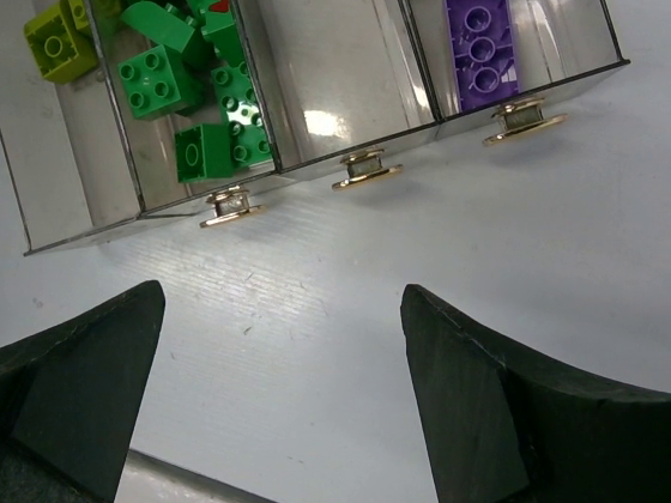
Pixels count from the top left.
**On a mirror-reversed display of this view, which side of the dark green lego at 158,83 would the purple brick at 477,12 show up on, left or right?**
Left

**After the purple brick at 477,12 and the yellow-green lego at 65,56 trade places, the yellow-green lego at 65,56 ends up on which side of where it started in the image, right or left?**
Right

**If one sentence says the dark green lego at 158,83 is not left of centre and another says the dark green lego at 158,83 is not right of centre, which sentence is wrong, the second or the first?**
The first

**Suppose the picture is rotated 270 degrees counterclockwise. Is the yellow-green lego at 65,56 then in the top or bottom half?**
Top

